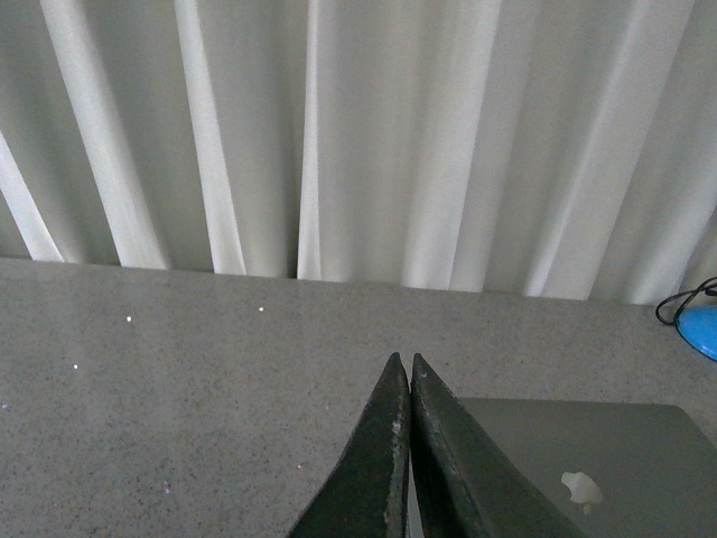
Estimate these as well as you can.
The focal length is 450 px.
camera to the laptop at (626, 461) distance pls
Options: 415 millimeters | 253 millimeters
415 millimeters
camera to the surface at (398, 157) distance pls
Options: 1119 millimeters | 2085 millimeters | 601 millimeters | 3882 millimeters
601 millimeters
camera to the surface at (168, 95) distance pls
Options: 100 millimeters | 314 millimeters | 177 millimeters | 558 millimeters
558 millimeters
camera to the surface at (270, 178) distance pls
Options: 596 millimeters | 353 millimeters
596 millimeters
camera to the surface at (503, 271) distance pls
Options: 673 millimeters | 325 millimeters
673 millimeters
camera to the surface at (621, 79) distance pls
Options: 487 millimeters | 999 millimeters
487 millimeters
